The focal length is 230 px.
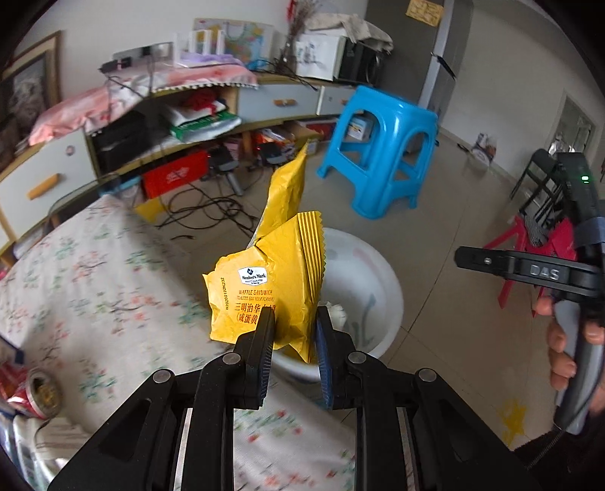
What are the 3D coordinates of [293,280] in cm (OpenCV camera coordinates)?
(-0.1, 1.3, 11.4)

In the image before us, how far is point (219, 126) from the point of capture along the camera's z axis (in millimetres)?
752

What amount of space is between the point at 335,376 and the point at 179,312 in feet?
0.62

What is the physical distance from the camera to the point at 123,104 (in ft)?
1.45

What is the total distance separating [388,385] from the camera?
0.199 feet

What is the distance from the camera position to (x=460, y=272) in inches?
31.93

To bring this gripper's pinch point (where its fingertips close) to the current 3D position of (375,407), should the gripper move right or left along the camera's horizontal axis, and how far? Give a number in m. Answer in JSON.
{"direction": "right", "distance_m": 0.023}

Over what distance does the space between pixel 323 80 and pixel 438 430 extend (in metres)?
1.40

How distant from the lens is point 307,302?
0.11 meters

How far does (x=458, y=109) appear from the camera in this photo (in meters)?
2.25

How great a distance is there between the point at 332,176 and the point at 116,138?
3.169 ft

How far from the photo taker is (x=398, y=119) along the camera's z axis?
662 millimetres

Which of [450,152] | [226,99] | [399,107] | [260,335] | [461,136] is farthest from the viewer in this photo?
[461,136]

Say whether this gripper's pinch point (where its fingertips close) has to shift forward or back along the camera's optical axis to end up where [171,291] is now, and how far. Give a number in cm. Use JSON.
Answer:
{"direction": "forward", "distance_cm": 9.0}

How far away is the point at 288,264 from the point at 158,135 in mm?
858

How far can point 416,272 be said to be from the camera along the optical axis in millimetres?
769

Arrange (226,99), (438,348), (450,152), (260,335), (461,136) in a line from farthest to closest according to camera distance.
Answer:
(461,136) > (450,152) > (226,99) > (438,348) > (260,335)

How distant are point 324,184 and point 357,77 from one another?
0.76m

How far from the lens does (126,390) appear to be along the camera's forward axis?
141 millimetres

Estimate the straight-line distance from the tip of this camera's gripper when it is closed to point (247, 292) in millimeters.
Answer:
30

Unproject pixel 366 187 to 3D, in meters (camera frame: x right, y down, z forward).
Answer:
(0.286, -0.272, 0.880)

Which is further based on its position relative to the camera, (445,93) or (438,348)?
(445,93)

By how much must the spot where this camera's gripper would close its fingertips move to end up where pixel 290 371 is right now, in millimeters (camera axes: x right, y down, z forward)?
(-5, 75, 69)

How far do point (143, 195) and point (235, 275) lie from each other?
2.612 feet

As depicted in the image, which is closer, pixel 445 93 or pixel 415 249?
pixel 415 249

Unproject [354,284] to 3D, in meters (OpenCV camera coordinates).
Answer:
(0.080, 0.040, 0.306)

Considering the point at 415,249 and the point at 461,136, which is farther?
the point at 461,136
